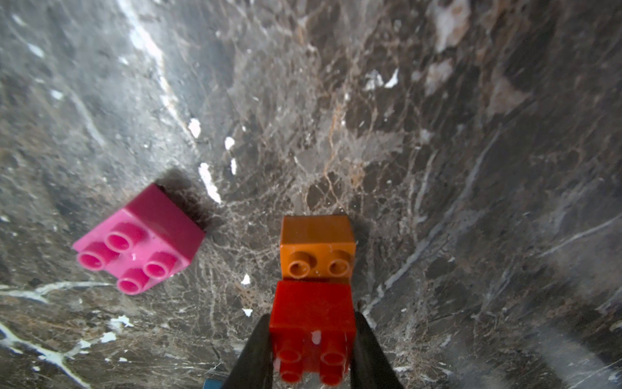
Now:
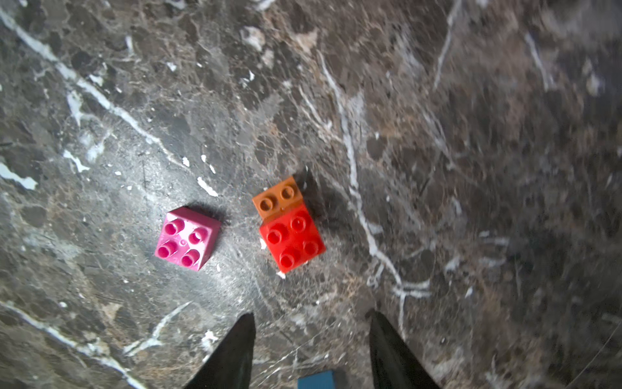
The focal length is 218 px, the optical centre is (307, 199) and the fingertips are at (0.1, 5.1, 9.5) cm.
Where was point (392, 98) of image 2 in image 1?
[502, 237]
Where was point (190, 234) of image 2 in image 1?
[151, 254]
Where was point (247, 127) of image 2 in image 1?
[325, 150]
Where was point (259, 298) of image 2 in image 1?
[207, 317]
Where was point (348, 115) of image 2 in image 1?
[448, 224]
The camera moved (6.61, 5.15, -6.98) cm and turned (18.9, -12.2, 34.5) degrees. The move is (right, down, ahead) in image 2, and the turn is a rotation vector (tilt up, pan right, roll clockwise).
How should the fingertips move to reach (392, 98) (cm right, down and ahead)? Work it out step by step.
Same point in image 1: (502, 237)
Lens distortion: small
With the camera's turn undone = (502, 237) rotated by (-18.9, 12.2, -34.5) degrees = (617, 157)
Shift in x = 617 − 392 = 225 px
Pixels from centre = 617 − 307 = 310 px
Depth = (focal length × move right − pixels from centre × move ahead) / shift = (218 × 6.61 − 310 × (-6.98)) / 225 = (1440.98 − (-2163.8)) / 225 = 3604.78 / 225 = 16.0 cm
Right of the camera ≈ 6.2 cm
Down from the camera ≈ -7.0 cm
From the fingertips = (right, down, depth) − fingertips = (6.2, -7.0, 16.0) − (0.1, 5.1, 9.5) = (6.1, -12.1, 6.5) cm
If I closed now, would that point be between the fingertips? no
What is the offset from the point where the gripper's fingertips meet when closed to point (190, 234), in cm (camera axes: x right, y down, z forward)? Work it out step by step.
Same point in image 1: (151, 254)
Lens distortion: small
With the camera's turn undone = (151, 254) rotated by (-18.9, 12.2, -34.5) degrees = (270, 405)
Shift in y = 405 − 234 = 171 px
Pixels from centre = 405 − 199 = 206 px
Depth = (focal length × move down − pixels from centre × move ahead) / shift = (218 × 5.15 − 206 × (-6.98)) / 171 = (1122.7 − (-1437.88)) / 171 = 2560.58 / 171 = 15.0 cm
Right of the camera ≈ -8.0 cm
Down from the camera ≈ 2.2 cm
From the fingertips = (right, down, depth) − fingertips = (-8.0, 2.2, 15.0) − (0.1, 5.1, 9.5) = (-8.1, -2.9, 5.5) cm
If I closed now, would that point be between the fingertips? no
